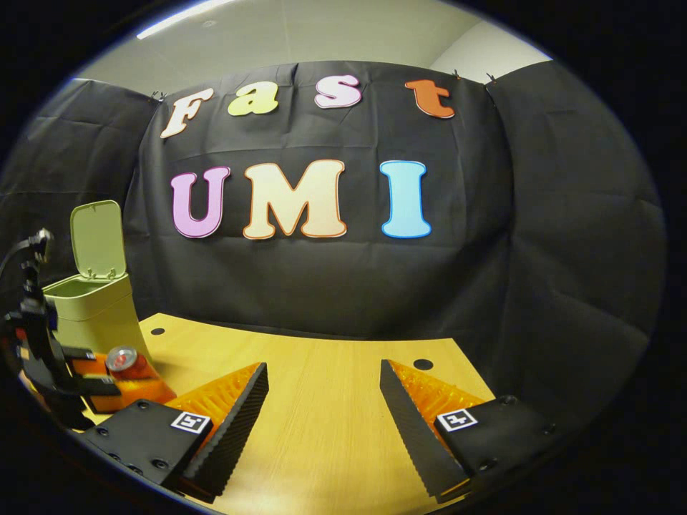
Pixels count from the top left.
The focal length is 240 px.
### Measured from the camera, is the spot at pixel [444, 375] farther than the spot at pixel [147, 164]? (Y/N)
N

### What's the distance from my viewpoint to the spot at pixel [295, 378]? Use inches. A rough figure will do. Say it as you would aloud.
Eighteen inches

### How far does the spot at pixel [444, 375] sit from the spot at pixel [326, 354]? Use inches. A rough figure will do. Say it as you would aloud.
Thirteen inches

